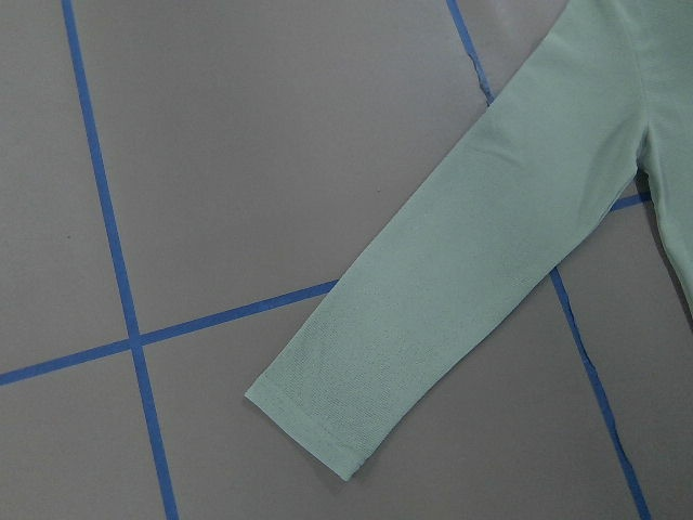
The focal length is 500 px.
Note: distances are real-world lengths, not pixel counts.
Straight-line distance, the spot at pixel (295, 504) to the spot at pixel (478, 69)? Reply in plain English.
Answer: As the crow flies, the spot at pixel (295, 504) to the spot at pixel (478, 69) is 18.4 in.
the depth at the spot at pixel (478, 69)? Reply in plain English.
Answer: Measured from the camera, the spot at pixel (478, 69) is 21.3 in away.
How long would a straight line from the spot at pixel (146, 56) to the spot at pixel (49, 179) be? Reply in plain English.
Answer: The distance of the spot at pixel (146, 56) from the spot at pixel (49, 179) is about 6.2 in.
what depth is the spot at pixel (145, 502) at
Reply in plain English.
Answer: The depth of the spot at pixel (145, 502) is 16.9 in.
